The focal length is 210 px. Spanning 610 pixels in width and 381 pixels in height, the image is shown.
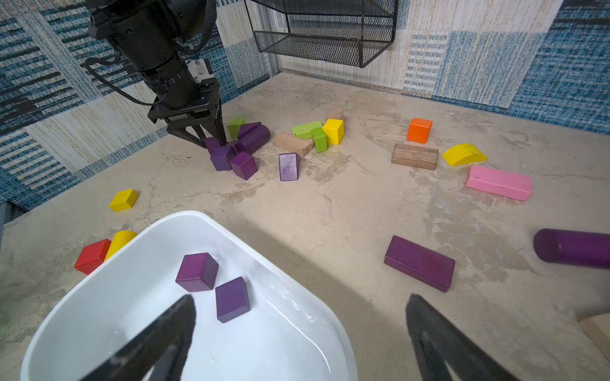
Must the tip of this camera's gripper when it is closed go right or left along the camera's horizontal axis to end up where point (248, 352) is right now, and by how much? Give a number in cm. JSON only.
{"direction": "left", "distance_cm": 5.0}

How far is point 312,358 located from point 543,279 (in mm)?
226

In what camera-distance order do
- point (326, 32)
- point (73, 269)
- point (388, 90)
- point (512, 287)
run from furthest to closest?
point (326, 32)
point (388, 90)
point (73, 269)
point (512, 287)

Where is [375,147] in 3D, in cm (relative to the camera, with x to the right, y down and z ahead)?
(12.7, -6.7, 36.6)

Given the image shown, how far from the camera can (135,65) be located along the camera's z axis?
0.26 meters

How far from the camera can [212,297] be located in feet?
0.78

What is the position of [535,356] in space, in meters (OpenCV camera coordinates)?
(0.184, 0.122, 0.168)

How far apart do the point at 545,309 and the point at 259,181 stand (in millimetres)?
347

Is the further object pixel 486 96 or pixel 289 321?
pixel 486 96

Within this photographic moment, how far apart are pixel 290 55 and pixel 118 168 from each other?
0.45 m

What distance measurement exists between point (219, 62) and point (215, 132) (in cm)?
38.3

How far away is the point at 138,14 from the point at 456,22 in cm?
48.8

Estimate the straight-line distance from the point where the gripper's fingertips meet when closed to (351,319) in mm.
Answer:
136

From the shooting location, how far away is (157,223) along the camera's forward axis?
234mm

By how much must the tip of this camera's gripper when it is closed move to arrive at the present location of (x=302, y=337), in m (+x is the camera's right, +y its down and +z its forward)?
(0.001, 0.078, 0.105)

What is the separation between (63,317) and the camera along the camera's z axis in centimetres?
18.8

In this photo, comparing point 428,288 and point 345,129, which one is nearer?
point 428,288

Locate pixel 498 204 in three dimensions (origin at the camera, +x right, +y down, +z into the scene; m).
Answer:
(0.239, 0.018, 0.259)

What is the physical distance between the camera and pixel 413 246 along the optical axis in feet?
0.74

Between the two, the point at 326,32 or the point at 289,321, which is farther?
the point at 326,32

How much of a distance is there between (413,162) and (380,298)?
0.636 feet

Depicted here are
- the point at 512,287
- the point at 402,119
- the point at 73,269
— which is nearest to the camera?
the point at 512,287

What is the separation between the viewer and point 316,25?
1.841 ft

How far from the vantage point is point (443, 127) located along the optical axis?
1.218 ft

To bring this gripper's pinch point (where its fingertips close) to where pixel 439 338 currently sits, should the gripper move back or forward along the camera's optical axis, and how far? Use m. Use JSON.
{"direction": "back", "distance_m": 0.021}

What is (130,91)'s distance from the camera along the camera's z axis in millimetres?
506

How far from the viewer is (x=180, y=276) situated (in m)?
0.23
